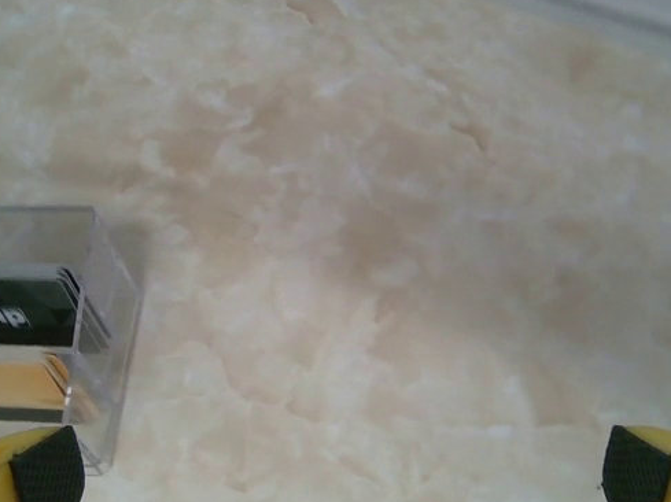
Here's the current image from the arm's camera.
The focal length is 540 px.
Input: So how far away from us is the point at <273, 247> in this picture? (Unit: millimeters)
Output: approx. 312 millimeters
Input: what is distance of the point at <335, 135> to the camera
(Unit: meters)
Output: approx. 0.342 meters
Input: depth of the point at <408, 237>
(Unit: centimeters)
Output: approx. 30.9 centimeters
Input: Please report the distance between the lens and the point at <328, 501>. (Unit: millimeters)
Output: approx. 256 millimeters
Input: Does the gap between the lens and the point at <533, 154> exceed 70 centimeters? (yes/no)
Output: no
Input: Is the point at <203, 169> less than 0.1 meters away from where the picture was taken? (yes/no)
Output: no
